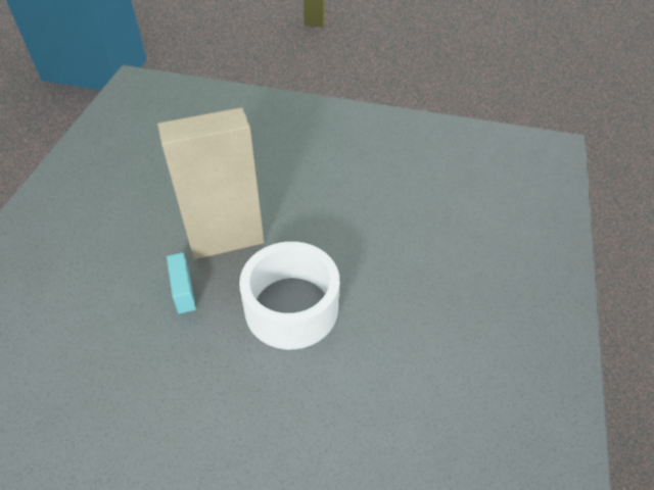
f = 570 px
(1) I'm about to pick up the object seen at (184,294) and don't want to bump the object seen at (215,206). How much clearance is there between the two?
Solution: Approximately 14 millimeters.
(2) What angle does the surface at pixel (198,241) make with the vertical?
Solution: Approximately 0°.
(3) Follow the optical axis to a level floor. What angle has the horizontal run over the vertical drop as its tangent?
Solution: Approximately 40°.
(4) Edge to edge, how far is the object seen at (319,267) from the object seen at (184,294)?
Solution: Approximately 50 millimeters.
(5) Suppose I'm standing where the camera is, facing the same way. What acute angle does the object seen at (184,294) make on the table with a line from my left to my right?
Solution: Approximately 73°.
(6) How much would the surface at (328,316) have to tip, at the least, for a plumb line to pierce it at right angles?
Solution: Approximately 90°.
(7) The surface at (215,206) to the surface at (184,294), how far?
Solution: Approximately 91 millimeters.
